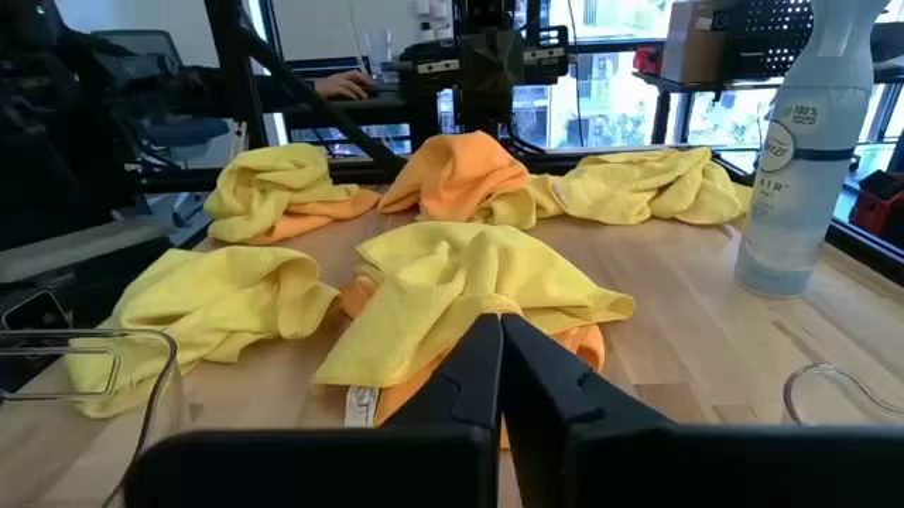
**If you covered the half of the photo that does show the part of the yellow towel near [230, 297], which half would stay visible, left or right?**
Right.

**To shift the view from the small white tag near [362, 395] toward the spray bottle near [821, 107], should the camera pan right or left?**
Right.

